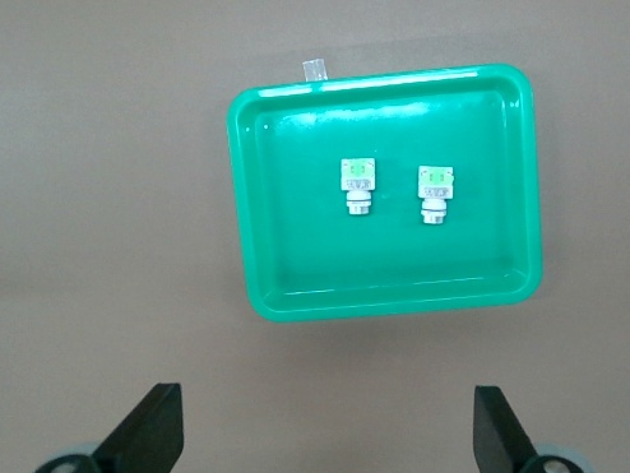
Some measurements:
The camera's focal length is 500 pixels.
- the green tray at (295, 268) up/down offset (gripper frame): down by 44 millimetres
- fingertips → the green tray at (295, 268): 425 millimetres
